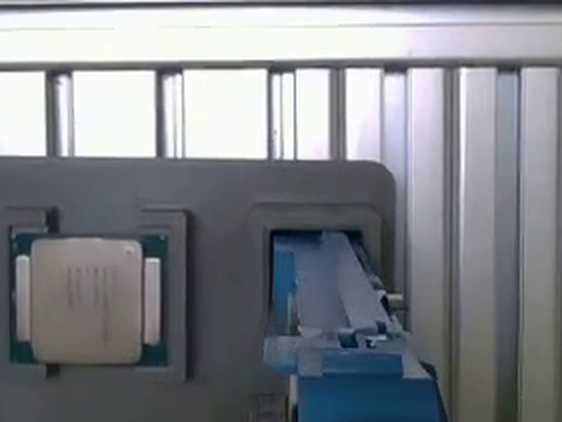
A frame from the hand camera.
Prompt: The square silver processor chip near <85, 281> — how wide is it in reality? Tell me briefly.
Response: Edge to edge, the square silver processor chip near <85, 281> spans 4 cm.

